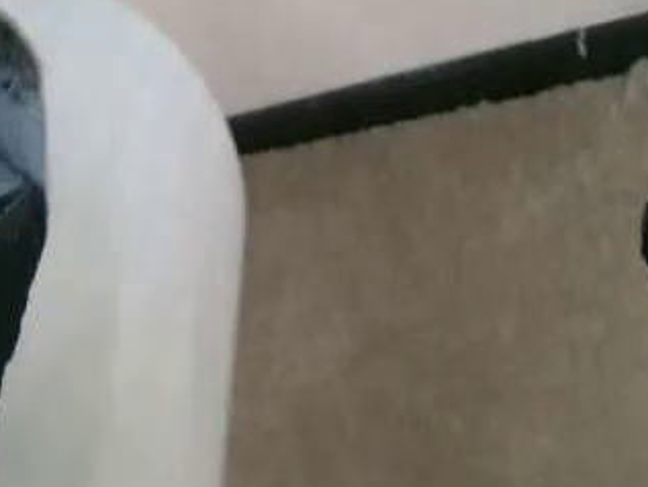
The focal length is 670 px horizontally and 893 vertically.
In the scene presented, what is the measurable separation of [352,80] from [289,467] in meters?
0.269

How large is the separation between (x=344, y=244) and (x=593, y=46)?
0.828 feet

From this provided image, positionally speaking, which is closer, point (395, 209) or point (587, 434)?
point (587, 434)

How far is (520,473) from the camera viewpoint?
0.542 metres

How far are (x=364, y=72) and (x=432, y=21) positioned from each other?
0.078m

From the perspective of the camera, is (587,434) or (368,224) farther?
(368,224)

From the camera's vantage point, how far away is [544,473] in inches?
21.15

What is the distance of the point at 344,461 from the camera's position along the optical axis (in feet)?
1.930

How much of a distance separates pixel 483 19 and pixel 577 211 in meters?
0.148

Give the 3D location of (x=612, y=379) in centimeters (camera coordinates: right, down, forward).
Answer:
(22.3, 7.8, 54.1)

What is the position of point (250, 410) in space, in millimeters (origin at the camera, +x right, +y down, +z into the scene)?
(-70, 117, 630)

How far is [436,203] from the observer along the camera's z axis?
2.050ft

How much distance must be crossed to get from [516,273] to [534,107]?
0.118 meters

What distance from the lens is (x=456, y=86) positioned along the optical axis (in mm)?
610

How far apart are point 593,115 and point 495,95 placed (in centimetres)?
8.3

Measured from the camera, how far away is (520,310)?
577 mm

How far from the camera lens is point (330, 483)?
587 mm

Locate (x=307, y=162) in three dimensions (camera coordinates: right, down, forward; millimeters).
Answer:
(-18, -62, 678)

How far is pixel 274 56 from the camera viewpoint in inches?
22.93

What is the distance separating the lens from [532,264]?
583 mm
